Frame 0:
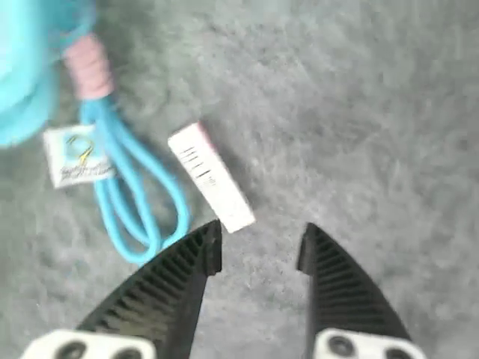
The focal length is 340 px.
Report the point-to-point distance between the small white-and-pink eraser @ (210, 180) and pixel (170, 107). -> 4.4 cm.
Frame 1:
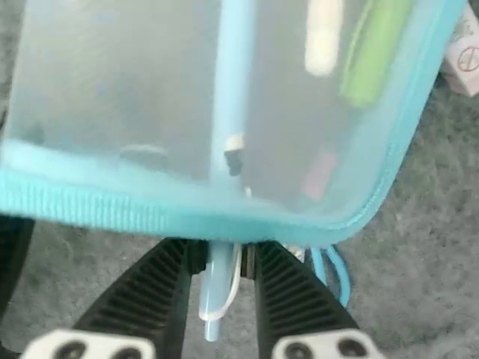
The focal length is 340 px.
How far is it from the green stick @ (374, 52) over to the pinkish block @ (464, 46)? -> 4.9 cm.
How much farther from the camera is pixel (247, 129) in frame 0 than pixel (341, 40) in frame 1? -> 3.4 cm.
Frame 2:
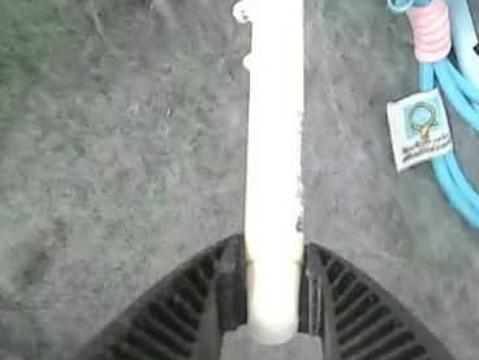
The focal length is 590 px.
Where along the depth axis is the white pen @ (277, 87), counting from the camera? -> 13.7 cm.
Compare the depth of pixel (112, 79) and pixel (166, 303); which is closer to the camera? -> Pixel (166, 303).
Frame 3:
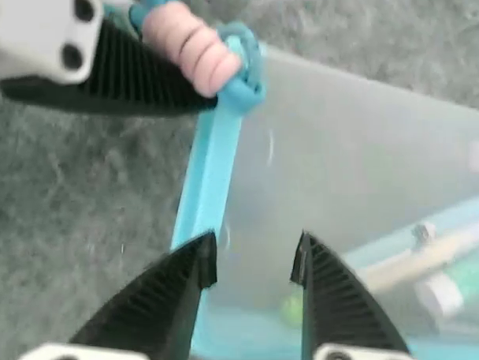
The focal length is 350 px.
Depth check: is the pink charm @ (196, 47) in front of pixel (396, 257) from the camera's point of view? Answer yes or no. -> Yes.
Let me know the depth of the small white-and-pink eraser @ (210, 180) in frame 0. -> 18.1 cm.
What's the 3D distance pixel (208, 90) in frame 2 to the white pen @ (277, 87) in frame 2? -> 11.6 cm.
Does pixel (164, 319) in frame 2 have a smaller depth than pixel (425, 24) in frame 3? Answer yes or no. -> Yes.
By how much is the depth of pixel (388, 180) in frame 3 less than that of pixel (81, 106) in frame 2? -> 5.9 cm.
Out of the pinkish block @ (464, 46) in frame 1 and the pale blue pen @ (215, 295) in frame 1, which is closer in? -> The pale blue pen.
